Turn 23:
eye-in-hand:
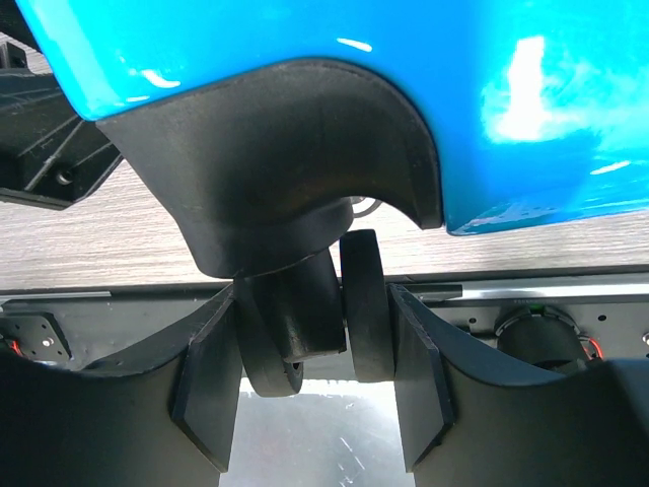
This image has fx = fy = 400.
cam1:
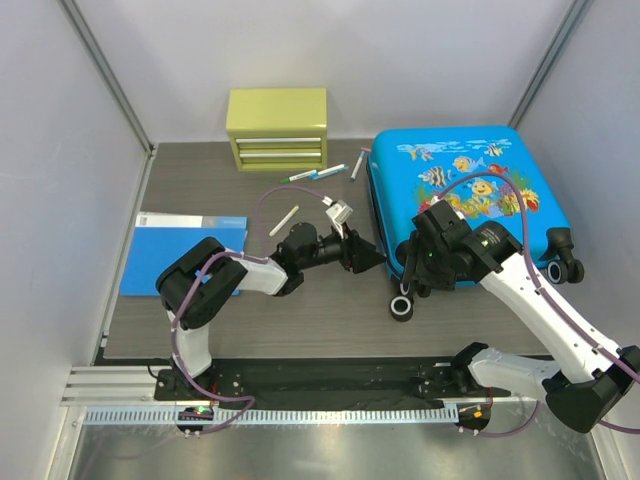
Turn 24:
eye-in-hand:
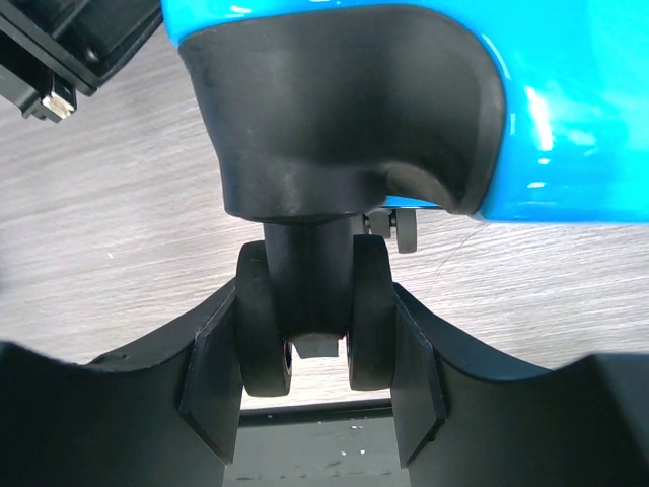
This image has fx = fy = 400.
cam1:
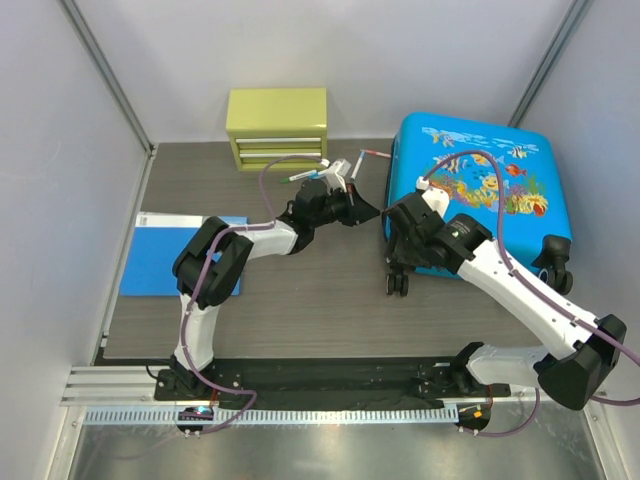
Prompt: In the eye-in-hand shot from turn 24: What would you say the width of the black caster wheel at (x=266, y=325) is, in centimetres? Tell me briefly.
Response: The physical width of the black caster wheel at (x=266, y=325) comes out to 1.2 cm.

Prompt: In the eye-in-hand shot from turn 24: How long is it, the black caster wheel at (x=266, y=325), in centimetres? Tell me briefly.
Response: At its longest, the black caster wheel at (x=266, y=325) measures roughly 4.6 cm.

